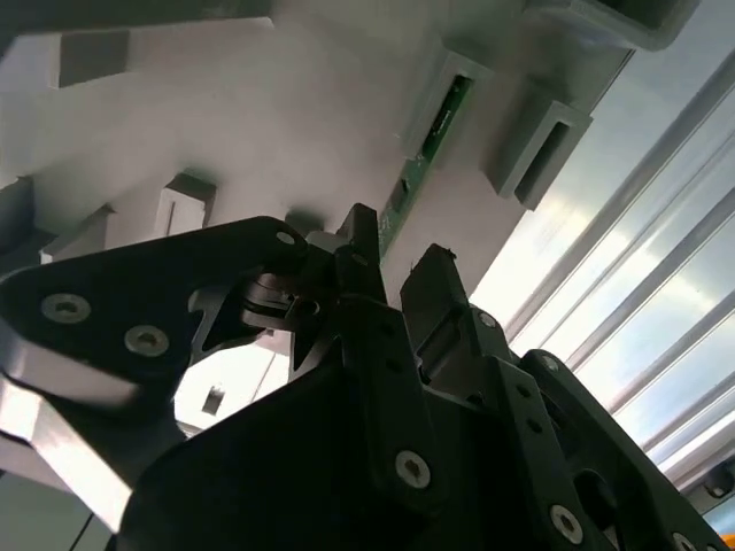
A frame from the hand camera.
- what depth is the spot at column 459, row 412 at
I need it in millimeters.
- Depth: 89 mm.
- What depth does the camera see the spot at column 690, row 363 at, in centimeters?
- Somewhere near 23.0 cm.
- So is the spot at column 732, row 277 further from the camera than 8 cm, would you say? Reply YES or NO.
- YES
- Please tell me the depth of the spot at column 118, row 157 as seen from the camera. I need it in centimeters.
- The depth is 17.9 cm.
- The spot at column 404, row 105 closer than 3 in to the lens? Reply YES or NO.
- NO
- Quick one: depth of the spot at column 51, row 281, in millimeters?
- Its depth is about 72 mm.
